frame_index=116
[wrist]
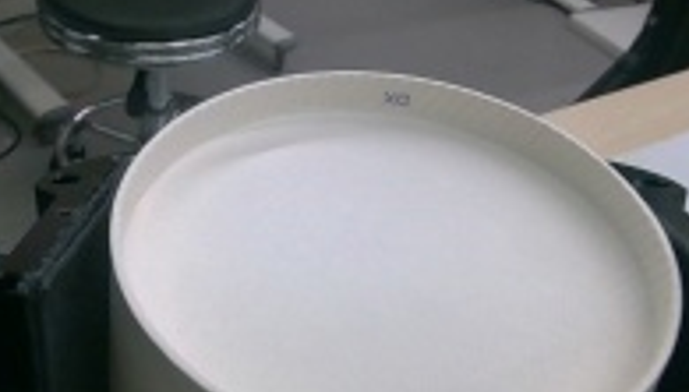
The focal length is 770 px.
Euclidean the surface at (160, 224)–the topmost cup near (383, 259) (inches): 1.0
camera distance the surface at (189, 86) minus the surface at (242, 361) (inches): 62.8
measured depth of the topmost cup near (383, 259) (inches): 3.4
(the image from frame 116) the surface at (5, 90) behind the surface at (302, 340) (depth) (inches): 56.3
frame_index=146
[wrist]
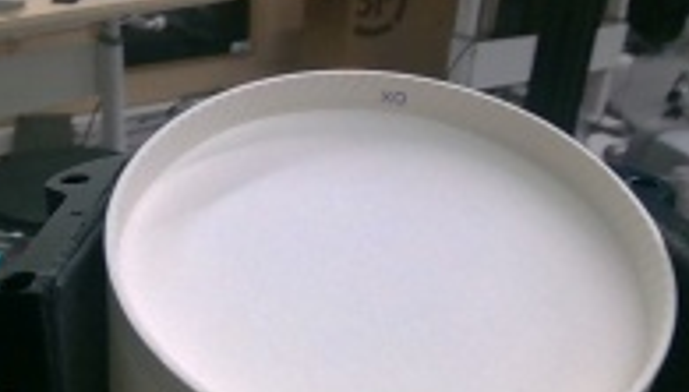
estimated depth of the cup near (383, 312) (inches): 3.1
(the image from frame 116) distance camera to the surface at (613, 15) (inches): 88.2
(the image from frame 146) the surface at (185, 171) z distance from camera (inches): 3.6
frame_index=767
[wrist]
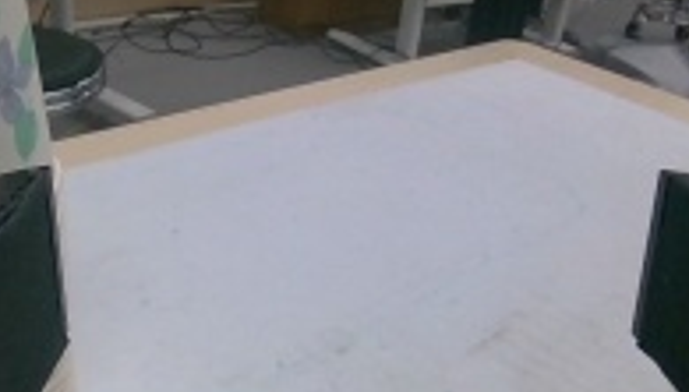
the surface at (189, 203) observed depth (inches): 16.7
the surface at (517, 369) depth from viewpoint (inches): 13.3
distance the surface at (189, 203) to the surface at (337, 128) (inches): 5.9
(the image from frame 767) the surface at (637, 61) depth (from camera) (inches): 82.4
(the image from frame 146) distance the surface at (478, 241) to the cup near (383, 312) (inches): 0.6
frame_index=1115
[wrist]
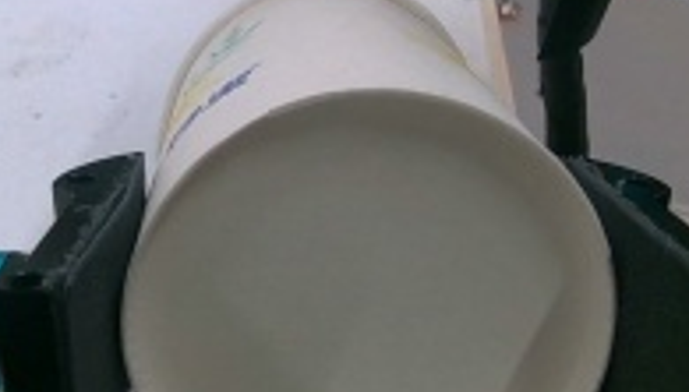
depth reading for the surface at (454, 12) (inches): 16.9
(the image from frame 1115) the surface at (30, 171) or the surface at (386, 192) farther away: surface at (30, 171)
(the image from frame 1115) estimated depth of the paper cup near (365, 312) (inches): 3.3
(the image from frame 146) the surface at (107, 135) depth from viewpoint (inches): 76.5
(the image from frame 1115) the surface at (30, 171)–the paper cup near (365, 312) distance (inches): 9.2
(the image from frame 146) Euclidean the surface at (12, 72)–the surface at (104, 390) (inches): 75.0
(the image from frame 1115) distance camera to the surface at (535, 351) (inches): 3.5
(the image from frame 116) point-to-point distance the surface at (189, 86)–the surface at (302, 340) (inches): 64.9
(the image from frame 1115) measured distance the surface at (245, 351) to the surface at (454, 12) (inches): 14.6
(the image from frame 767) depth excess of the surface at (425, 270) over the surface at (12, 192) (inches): 12.0
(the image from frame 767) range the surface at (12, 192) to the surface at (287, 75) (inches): 92.6
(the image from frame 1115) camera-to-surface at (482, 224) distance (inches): 3.3
